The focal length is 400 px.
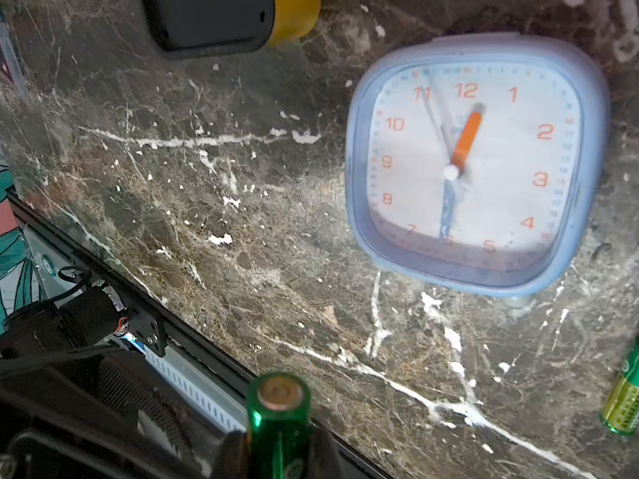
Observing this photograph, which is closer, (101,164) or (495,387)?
(495,387)

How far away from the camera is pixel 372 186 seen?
19.4 centimetres

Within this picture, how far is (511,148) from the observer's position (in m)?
0.159

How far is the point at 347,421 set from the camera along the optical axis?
1.150 ft

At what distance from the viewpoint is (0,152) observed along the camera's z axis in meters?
0.599

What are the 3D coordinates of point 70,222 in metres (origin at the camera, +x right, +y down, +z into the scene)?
(-0.346, -0.021, 0.516)

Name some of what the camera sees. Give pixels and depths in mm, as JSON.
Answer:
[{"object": "brown marble table", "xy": [199, 223], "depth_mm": 347}, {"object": "green-and-gold cylindrical battery", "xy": [275, 410], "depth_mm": 84}]

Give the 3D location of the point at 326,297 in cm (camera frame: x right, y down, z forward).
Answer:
(0.4, 3.9, 29.8)

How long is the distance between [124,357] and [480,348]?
0.192 meters

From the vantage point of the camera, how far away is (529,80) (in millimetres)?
150

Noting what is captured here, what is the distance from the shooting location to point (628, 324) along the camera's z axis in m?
0.198

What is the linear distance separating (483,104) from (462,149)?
0.017m

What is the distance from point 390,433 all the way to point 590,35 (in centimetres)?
27.2

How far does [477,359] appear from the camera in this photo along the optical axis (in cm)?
25.0

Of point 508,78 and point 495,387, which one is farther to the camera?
point 495,387

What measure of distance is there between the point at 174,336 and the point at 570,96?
1.470 ft

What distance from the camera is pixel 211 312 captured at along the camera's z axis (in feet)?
1.321

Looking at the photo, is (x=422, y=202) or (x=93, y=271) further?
(x=93, y=271)
